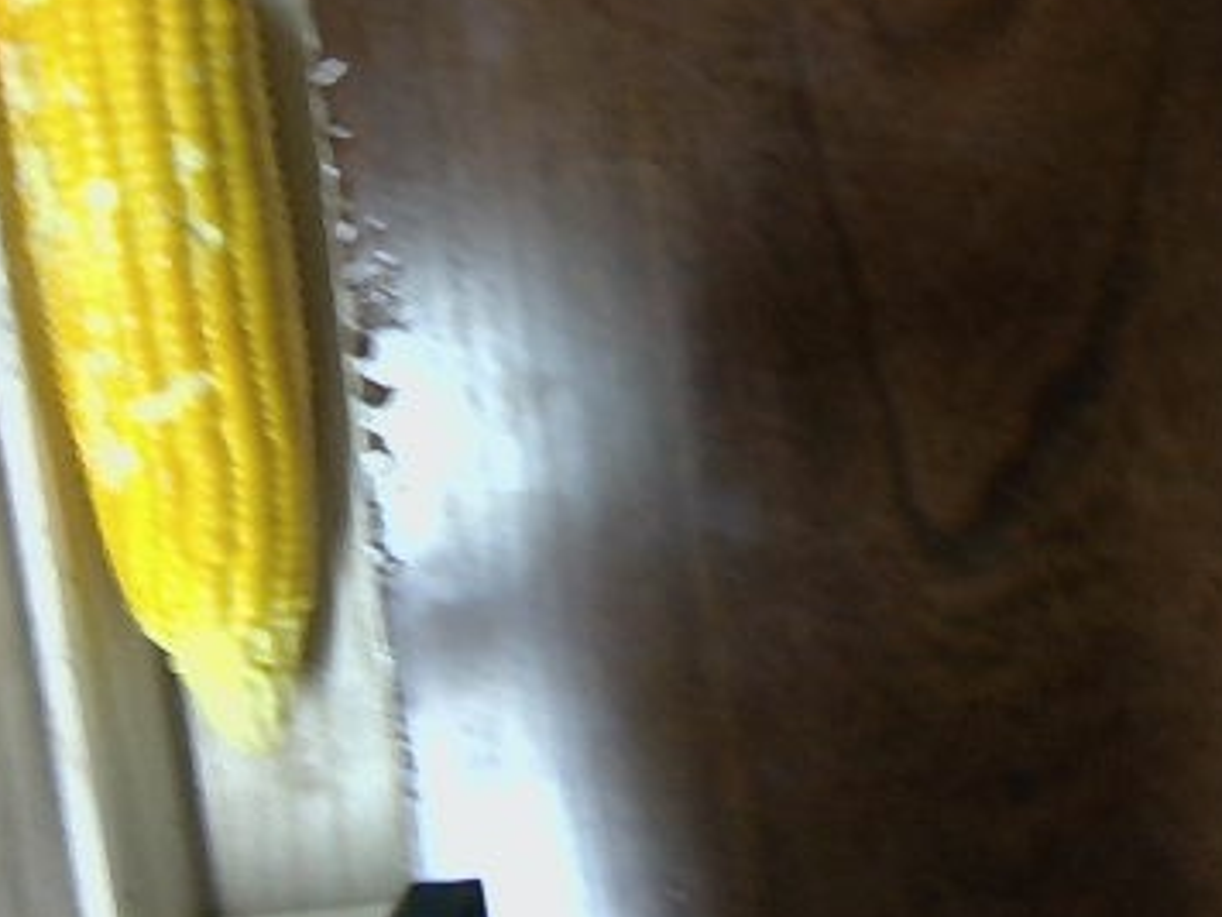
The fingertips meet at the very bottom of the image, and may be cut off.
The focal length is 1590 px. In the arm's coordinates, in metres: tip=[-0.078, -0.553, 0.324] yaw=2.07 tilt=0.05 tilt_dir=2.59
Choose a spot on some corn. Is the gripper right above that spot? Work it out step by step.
Corn: at (125, 87)
Going straight down, the gripper lands at: (883, 605)
Error right in the picture ≈ -0.140 m
Error up in the picture ≈ 0.096 m
Picture right, in the arm's axes = (cos(yaw), sin(yaw)) = (cos(2.07), sin(2.07)) = (-0.479, 0.878)
Picture up, in the arm's axes = (-sin(yaw), cos(yaw)) = (-0.878, -0.479)
Move = error right × picture right + error up × picture up = -0.140 × (-0.479, 0.878) + 0.096 × (-0.878, -0.479) = (-0.017, -0.169) m
New position = tip + move = (-0.078, -0.553) + (-0.017, -0.169) = (-0.095, -0.722) m
Distance to move = √((-0.017)² + (-0.169)²) = 0.170 m
Lined up (within 0.02 m)? 0.170 ≥ 0.02, so no
